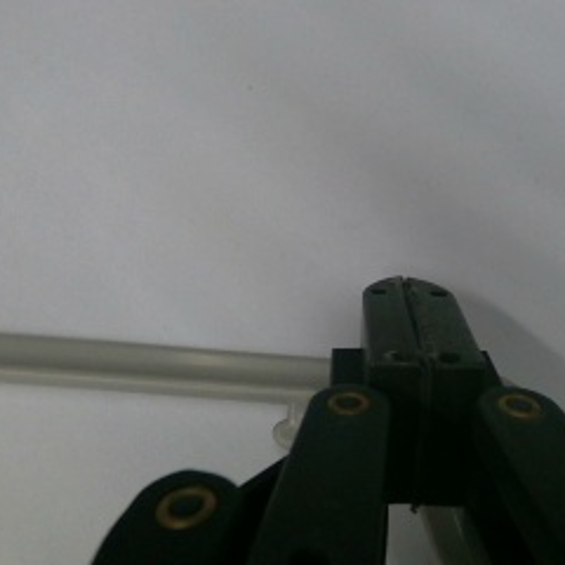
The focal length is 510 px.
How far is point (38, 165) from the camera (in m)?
0.127
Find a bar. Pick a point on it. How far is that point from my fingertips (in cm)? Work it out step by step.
Where the fingertips would meet: at (392, 312), depth ≈ 11.2 cm
Bar: at (92, 359), depth ≈ 11.6 cm
Ahead = object depth - fingertip depth = 11.6 - 11.2 = 0.4 cm
Right of the fingertips ≈ -6.8 cm
Down from the fingertips ≈ 1.1 cm
Distance = √(ahead² + right² + down²) = √(0.4² + (-6.8)² + 1.1²) = 6.9 cm
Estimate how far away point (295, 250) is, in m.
0.122
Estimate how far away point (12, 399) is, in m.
0.115
